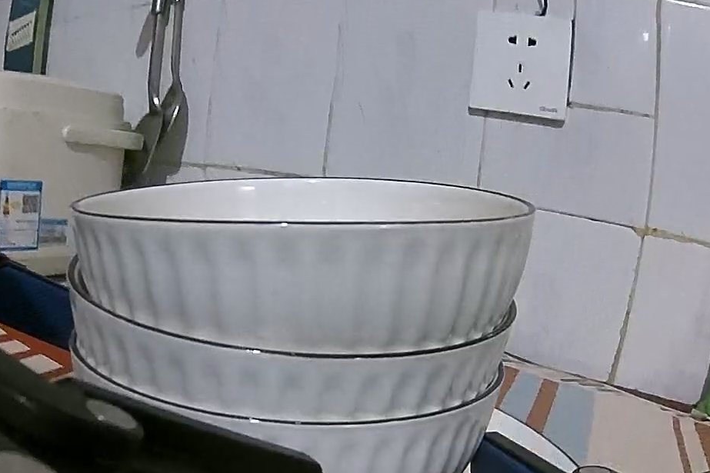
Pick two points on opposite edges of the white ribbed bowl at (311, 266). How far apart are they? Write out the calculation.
True span ≈ 8.8 cm
Opposite edges: (80, 262), (522, 269)
Span in the image = √((522 − 80)² + (269 − 262)²) = 442 px
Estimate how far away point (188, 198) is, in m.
0.19
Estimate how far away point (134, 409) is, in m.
0.07
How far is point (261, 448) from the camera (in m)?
0.09
